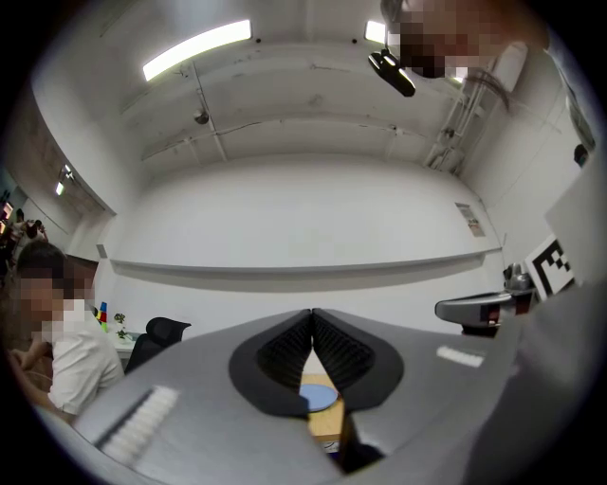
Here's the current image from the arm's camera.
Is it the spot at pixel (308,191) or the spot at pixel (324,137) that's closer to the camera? spot at pixel (308,191)
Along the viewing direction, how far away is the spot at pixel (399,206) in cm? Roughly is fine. 129
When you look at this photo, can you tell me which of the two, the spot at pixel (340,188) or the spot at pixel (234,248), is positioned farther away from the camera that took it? spot at pixel (340,188)
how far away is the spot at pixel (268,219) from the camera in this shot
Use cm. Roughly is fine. 119
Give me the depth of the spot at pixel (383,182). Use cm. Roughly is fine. 150
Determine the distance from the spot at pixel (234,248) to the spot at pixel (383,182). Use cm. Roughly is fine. 171
